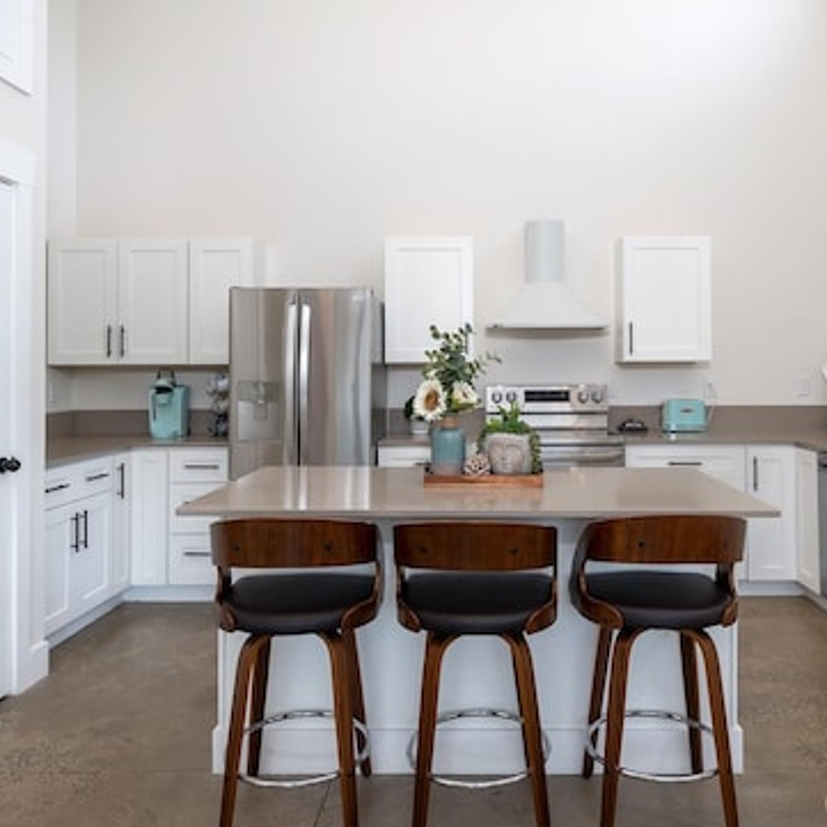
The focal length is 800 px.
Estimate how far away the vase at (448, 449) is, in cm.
284.0
